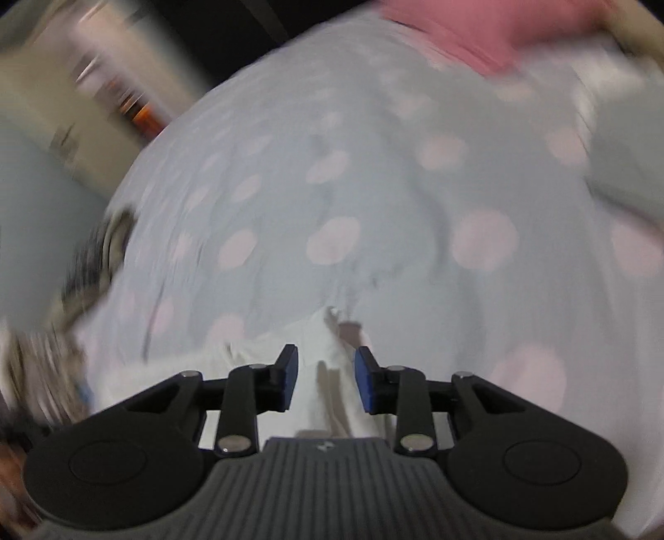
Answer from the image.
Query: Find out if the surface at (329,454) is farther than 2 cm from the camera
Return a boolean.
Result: true
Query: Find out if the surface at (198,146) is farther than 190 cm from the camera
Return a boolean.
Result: false
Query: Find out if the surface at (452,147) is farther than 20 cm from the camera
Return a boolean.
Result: true
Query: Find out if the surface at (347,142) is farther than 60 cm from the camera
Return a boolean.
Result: false
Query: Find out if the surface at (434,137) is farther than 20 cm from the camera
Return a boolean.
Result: true
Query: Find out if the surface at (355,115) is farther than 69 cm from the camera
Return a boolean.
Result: false
